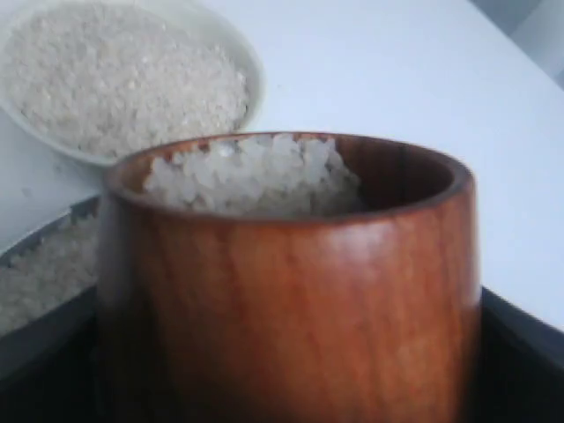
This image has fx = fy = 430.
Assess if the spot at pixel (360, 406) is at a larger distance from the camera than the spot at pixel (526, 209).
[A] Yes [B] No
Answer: [B]
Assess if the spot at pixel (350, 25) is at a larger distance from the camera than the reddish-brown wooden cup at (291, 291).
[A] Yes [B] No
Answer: [A]
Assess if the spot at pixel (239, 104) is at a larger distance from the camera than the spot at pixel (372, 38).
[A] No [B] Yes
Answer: [A]
